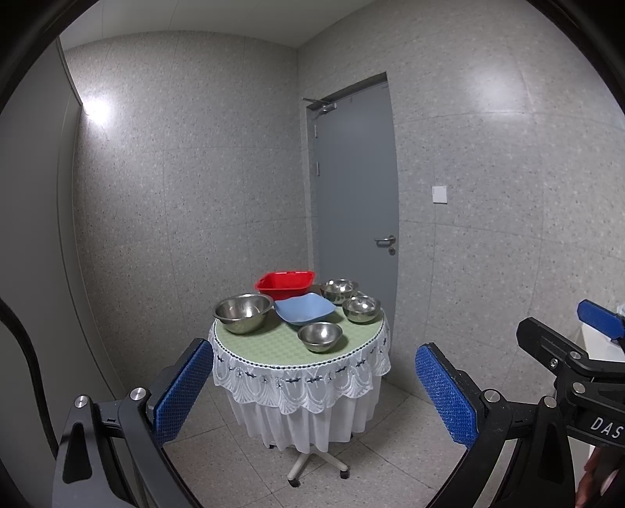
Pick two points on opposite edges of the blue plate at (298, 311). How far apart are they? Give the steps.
Real size ≈ 18.1 cm
Opposite edges: (279, 315), (331, 302)
Size in pixels = √((331 − 279)² + (315 − 302)²) = 54 px
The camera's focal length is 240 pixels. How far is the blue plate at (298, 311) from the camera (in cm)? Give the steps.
Depth = focal length × real size / size in pixels = 240 × 18.1 / 54 = 80.4 cm
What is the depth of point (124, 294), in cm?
134.6
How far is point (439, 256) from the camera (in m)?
1.205
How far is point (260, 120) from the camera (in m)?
1.679
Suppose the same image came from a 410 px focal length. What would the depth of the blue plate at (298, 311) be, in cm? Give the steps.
Depth = focal length × real size / size in pixels = 410 × 18.1 / 54 = 137.4 cm
